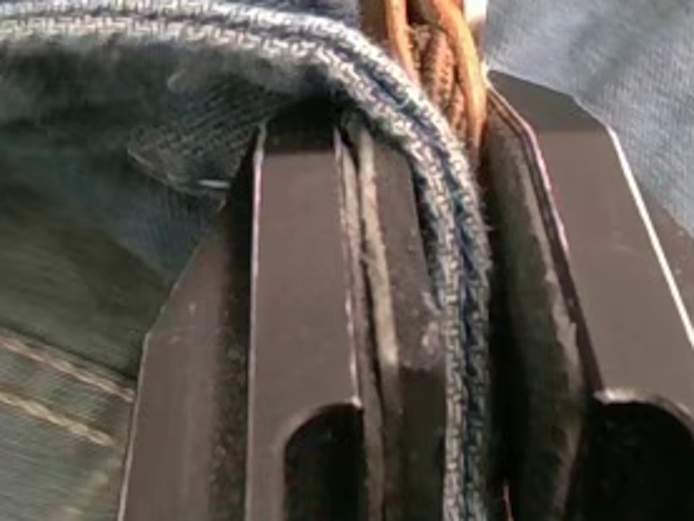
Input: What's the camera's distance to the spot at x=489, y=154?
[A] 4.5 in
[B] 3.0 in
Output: B
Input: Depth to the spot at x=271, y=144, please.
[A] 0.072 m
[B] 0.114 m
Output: A
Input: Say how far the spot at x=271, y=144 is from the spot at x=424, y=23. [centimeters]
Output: 2.0 cm
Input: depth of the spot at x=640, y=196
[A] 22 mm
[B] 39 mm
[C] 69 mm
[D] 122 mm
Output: C
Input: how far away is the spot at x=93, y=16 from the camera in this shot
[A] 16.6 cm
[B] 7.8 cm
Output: B
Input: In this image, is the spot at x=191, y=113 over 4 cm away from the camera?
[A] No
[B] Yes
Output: B
